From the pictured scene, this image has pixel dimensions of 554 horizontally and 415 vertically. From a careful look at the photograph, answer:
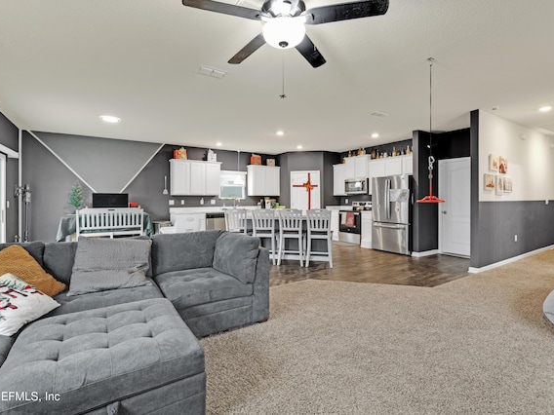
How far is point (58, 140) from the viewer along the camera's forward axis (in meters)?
5.98

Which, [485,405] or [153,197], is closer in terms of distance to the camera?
[485,405]

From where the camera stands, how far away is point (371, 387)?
1823 millimetres

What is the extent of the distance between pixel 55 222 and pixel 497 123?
847 cm

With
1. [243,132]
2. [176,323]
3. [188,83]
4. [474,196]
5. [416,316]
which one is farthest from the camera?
[243,132]

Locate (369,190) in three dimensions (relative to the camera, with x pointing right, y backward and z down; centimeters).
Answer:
(235, -780, -44)

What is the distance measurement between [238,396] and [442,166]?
6.41 meters

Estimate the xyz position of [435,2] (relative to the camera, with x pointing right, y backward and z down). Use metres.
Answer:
(1.13, -2.18, -1.46)

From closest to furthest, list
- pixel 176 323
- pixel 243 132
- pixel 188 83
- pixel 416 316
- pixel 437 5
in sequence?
pixel 176 323 → pixel 437 5 → pixel 416 316 → pixel 188 83 → pixel 243 132

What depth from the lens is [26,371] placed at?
1.15 metres

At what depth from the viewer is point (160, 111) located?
4624 millimetres

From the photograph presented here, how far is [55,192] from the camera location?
598cm

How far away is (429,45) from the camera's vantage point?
2.77m

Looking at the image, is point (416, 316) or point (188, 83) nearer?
point (416, 316)

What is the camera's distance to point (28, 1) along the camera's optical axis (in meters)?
2.06

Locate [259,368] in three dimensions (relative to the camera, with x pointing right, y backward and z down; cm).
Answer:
(-12, -200, 108)

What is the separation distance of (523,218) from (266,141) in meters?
5.40

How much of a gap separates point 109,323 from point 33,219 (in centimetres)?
578

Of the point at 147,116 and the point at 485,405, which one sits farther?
the point at 147,116

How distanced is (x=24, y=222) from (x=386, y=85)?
6835 millimetres

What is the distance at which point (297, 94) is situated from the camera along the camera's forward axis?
399 cm

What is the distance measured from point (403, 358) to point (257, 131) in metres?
4.83

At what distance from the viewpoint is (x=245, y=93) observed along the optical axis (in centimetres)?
390
